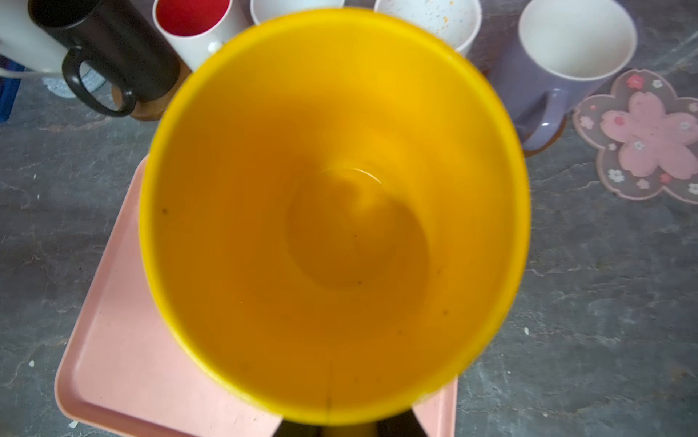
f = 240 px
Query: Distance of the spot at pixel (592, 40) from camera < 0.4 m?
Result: yes
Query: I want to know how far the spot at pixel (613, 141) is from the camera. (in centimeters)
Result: 27.2 cm
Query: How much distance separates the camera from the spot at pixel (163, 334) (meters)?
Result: 0.255 m
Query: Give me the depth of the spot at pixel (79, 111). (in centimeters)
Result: 33.5 cm
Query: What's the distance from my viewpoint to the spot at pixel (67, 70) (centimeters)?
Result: 23.5 cm
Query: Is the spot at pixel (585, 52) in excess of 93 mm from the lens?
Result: yes
